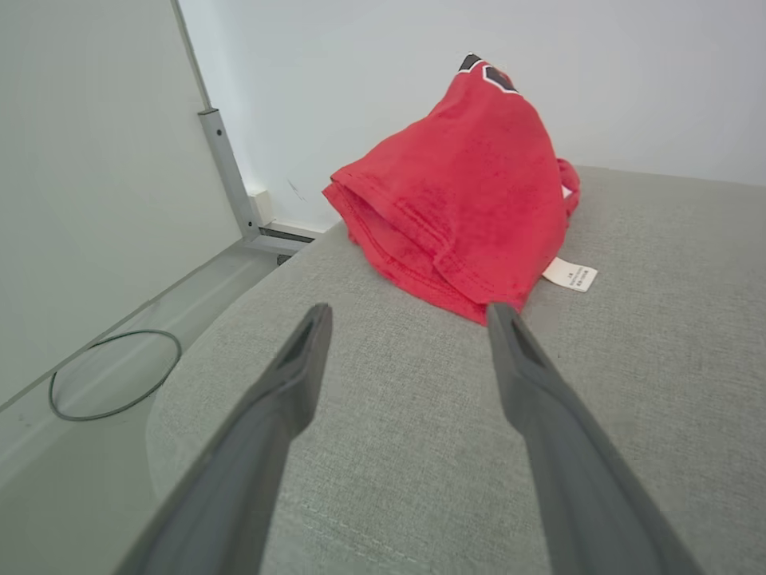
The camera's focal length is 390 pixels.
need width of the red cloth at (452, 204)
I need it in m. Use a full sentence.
The red cloth at (452, 204) has a width of 0.181m.
